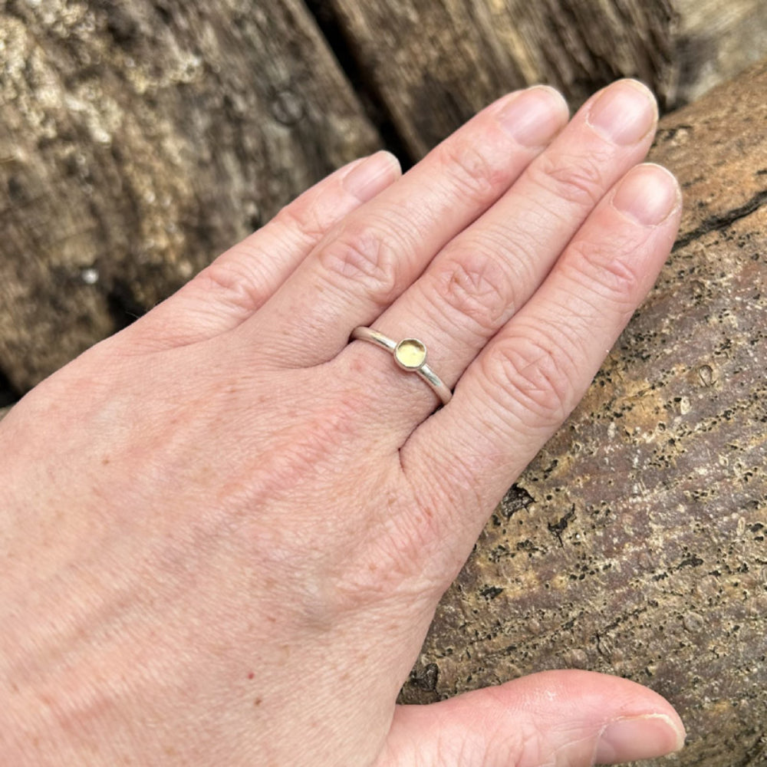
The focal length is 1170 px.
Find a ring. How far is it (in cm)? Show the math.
Position in the image: (406, 357)
Opposite edges: (360, 325), (452, 392)
Size in the image = √((452 - 360)² + (392 - 325)²) = 114 px
Actual size ≈ 2.0 cm
Depth = focal length · actual size / size in the image = 1170 · 2.0 / 114 = 20.5 cm
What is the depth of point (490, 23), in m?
0.257
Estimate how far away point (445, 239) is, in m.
0.224
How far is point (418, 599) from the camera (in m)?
0.200
